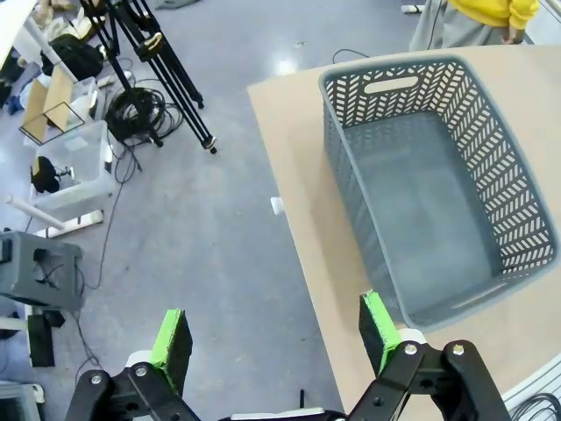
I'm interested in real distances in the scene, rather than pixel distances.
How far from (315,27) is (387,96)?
1628 mm

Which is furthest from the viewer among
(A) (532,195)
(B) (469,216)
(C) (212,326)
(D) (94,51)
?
(D) (94,51)

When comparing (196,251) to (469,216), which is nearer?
(469,216)

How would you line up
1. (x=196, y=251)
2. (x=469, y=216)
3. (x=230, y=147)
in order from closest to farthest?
1. (x=469, y=216)
2. (x=196, y=251)
3. (x=230, y=147)

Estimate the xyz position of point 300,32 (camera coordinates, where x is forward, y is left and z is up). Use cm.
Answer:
(170.4, -12.0, 108.6)

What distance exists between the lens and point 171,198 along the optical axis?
1430 mm

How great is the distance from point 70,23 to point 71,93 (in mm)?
1004

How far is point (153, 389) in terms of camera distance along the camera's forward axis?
0.08 meters

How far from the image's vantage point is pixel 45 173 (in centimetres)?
134.2

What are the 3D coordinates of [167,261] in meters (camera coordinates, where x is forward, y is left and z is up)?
(1.335, 0.498, -0.217)

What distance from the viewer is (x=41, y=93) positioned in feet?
4.66

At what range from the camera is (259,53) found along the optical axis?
5.480 ft

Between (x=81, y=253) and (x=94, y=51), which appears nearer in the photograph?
(x=81, y=253)

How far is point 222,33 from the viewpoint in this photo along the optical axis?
5.785 ft

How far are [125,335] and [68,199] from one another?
0.78 m

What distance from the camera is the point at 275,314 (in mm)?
1229

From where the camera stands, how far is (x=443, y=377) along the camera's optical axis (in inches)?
3.34

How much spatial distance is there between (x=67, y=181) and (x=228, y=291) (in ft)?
3.72

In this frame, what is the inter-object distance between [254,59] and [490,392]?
1.85 m

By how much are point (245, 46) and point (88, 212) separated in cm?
129.7

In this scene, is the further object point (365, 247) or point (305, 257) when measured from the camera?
point (305, 257)

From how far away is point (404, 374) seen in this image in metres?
0.08

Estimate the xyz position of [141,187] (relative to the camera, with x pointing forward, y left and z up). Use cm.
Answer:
(146.8, 68.8, 12.6)
